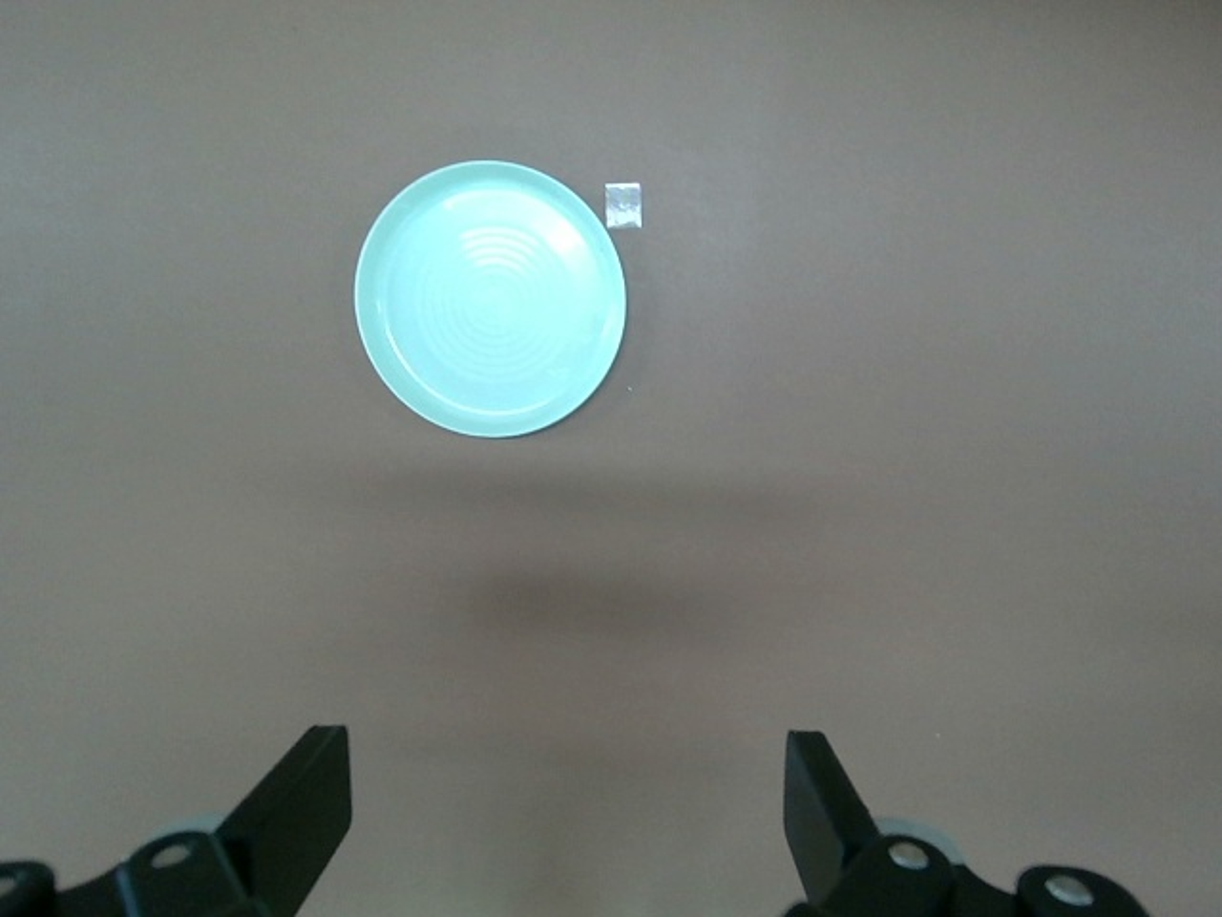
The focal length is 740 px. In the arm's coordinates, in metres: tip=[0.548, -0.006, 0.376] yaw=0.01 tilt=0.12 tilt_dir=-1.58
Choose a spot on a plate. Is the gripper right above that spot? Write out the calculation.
Plate: at (489, 276)
Where the gripper would land: (603, 444)
Offset right in the picture ~ -0.076 m
Offset up in the picture ~ 0.121 m
Picture right, in the arm's axes = (cos(yaw), sin(yaw)) = (cos(0.01), sin(0.01)) = (1.000, 0.010)
Picture up, in the arm's axes = (-sin(yaw), cos(yaw)) = (-0.010, 1.000)
Move = offset right * picture right + offset up * picture up = -0.076 * (1.000, 0.010) + 0.121 * (-0.010, 1.000) = (-0.077, 0.120) m
Target = tip + move = (0.548, -0.006) + (-0.077, 0.120) = (0.471, 0.114) m
Length of the move = sqrt((-0.077)**2 + 0.120**2) = 0.143 m
Lined up (within 0.02 m)? 0.143 >= 0.02, so no
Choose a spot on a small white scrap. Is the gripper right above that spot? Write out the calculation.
Small white scrap: at (625, 191)
Where the gripper would land: (603, 444)
Offset right in the picture ~ 0.020 m
Offset up in the picture ~ 0.175 m
Picture right, in the arm's axes = (cos(yaw), sin(yaw)) = (cos(0.01), sin(0.01)) = (1.000, 0.010)
Picture up, in the arm's axes = (-sin(yaw), cos(yaw)) = (-0.010, 1.000)
Move = offset right * picture right + offset up * picture up = 0.020 * (1.000, 0.010) + 0.175 * (-0.010, 1.000) = (0.018, 0.175) m
Target = tip + move = (0.548, -0.006) + (0.018, 0.175) = (0.566, 0.169) m
Length of the move = sqrt(0.018**2 + 0.175**2) = 0.176 m
Lined up (within 0.02 m)? 0.176 >= 0.02, so no
